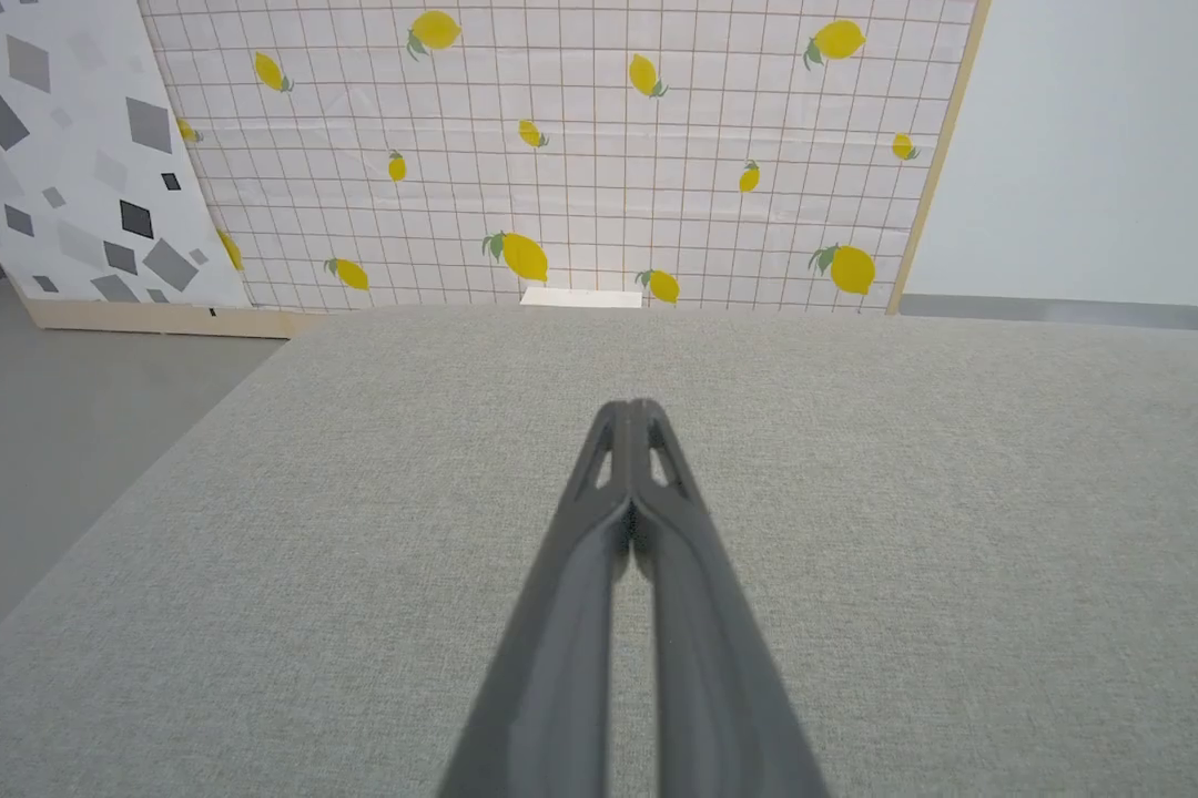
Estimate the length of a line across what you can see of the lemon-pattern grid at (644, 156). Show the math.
Physical size ≈ 126.9 cm
Edge pixels: (193, 156), (937, 156)
Size in the image = 937 − 193 = 744 px
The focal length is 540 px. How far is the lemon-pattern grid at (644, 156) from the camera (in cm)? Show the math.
Distance from the camera = focal length × physical size ÷ size in the image = 540 × 126.9 ÷ 744 = 92.1 cm
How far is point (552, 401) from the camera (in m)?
0.364
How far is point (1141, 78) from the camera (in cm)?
92.1
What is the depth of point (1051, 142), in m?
0.993
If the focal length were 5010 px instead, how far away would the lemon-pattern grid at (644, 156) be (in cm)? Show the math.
Distance from the camera = focal length × physical size ÷ size in the image = 5010 × 126.9 ÷ 744 = 854.5 cm
